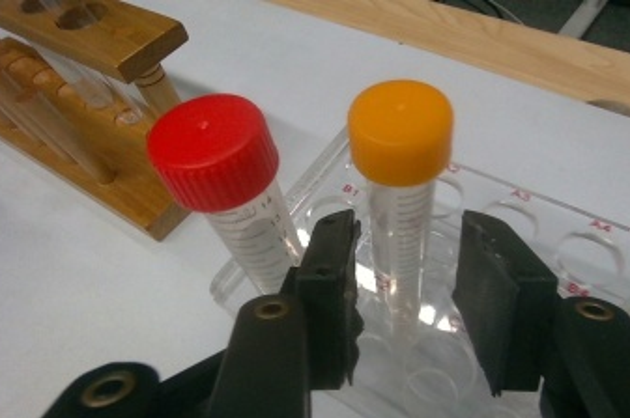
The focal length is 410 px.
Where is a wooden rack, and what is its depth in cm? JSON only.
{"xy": [75, 56], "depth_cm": 17.1}
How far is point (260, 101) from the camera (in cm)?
27.2
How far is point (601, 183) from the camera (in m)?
0.215
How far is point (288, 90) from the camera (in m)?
0.277
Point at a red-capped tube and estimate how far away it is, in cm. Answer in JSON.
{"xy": [217, 176], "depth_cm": 6.7}
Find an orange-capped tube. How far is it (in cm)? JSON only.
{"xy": [400, 176], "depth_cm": 7.9}
